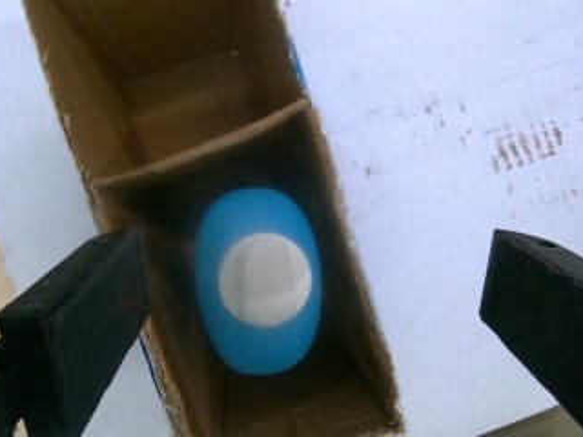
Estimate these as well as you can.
how far away is the point at (164, 84) from the camera in this shot 30.3 cm.
Taking 60 cm as the threshold, is the point at (485, 376) beyond it from the camera? True or false? False.
From the camera, how far is the point at (173, 217)? 29.8 cm.
Less than 64 cm from the camera: is that where the point at (24, 219) is? True or false? True.
the point at (39, 203) further than 40 cm from cam
True or false? False.
